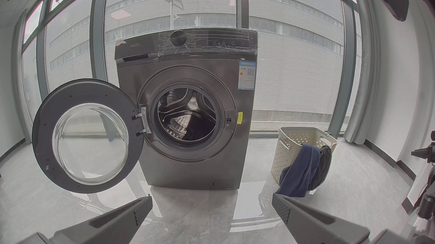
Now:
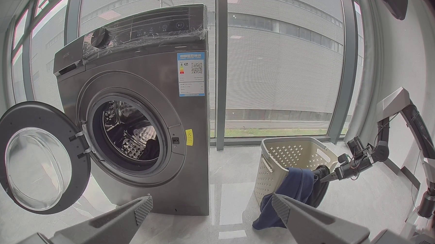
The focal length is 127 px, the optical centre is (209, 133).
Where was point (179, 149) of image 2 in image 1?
[230, 127]
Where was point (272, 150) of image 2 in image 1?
[287, 135]
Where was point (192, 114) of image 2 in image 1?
[244, 102]
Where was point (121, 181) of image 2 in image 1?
[169, 159]
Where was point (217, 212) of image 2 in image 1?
[244, 187]
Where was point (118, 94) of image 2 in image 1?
[187, 84]
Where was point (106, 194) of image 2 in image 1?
[146, 174]
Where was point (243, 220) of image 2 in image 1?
[266, 193]
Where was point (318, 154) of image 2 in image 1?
[322, 140]
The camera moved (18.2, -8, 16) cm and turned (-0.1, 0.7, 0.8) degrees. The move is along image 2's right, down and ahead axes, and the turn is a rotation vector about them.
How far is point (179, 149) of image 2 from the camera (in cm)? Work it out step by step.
In image 1: (230, 127)
Lens distortion: small
With the camera's turn undone = (230, 127) rotated by (0.1, -0.7, -0.8) degrees = (228, 127)
Parallax in x = 228 - 179 = 49 px
Pixels from centre = 228 - 209 = 19 px
Depth = (focal length * move right - pixels from centre * move ahead) / parallax = (127 * 18.2 - 19 * 16) / 49 = (2311.4 - 304) / 49 = 2007.4 / 49 = 41.0 cm
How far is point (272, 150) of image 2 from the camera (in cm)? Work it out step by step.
In image 1: (287, 135)
Lens distortion: too large to triangulate
Estimated depth ~ 65.7 cm
